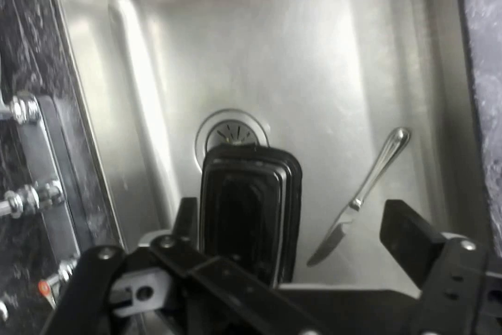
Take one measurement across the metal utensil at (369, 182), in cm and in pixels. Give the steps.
Real size ≈ 22.5 cm
Edge pixels: (314, 265), (405, 128)
Size in pixels = √((405 − 314)² + (265 − 128)²) = 164 px
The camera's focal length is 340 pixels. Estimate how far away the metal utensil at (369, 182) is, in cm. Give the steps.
Depth = focal length × real size ÷ size in pixels = 340 × 22.5 ÷ 164 = 46.6 cm
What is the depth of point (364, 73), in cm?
42.7
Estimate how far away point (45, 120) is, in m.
0.45
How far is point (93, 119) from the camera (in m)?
0.47
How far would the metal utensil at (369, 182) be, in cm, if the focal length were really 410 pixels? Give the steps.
Depth = focal length × real size ÷ size in pixels = 410 × 22.5 ÷ 164 = 56.2 cm
